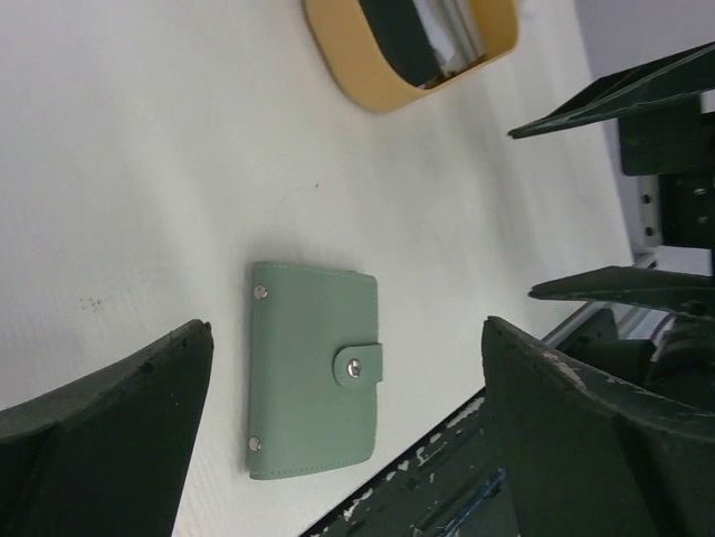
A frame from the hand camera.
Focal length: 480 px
So which is further, the spot at pixel <573, 297> or the spot at pixel <536, 216>?
I'd go with the spot at pixel <536, 216>.
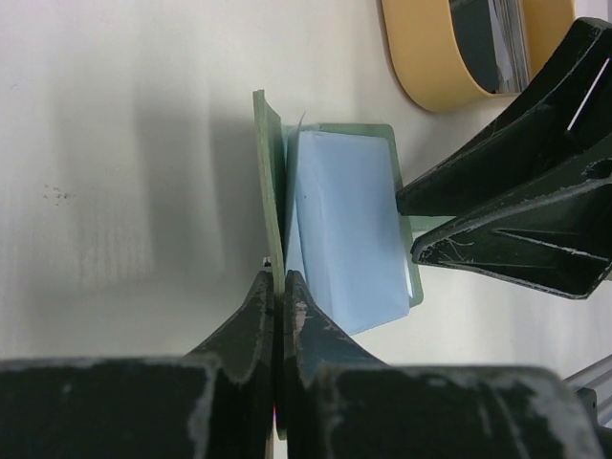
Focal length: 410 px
So which is further, the spot at pixel <264, 437> or the spot at pixel <230, 196>?
I'd go with the spot at pixel <230, 196>.
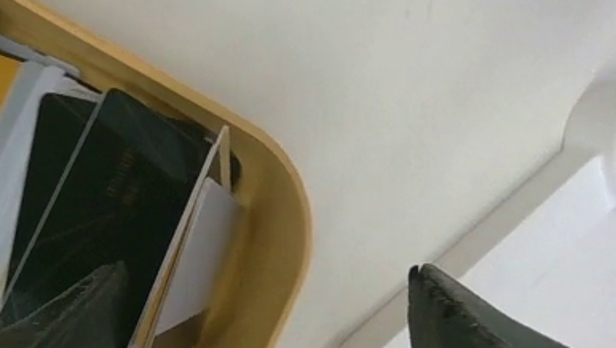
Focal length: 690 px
So which is further, the spot at pixel <337, 147> or the spot at pixel <498, 98>?
I'd go with the spot at pixel <498, 98>.
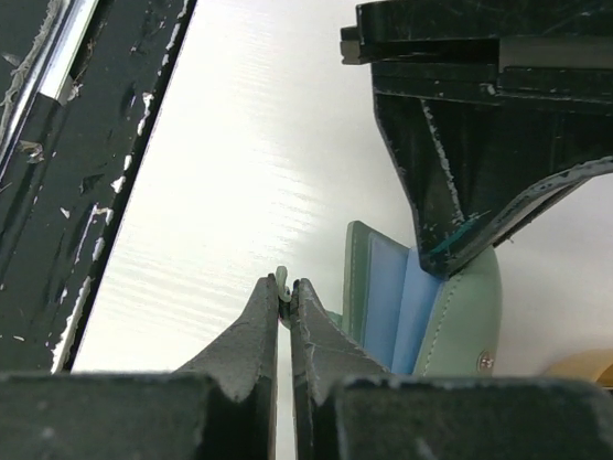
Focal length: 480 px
So which is further, the spot at pixel <173, 191> or the spot at pixel <559, 73>?
I'd go with the spot at pixel <173, 191>.
